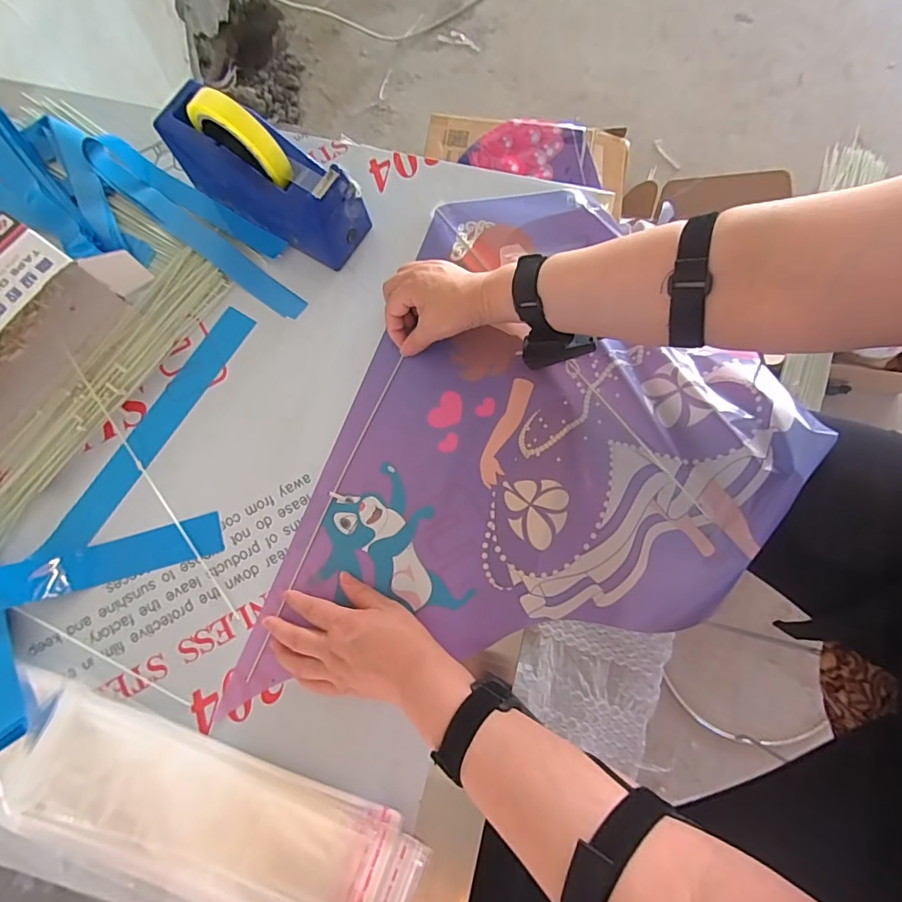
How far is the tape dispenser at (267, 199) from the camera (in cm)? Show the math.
Edge pixels: (162, 110), (363, 240)
Real span ≈ 24.5 cm
Span in pixels = √((363 − 162)² + (240 − 110)²) = 239 px
Focal length ≈ 490 px
Depth = focal length × real span ÷ span in pixels = 490 × 24.5 ÷ 239 = 50.2 cm
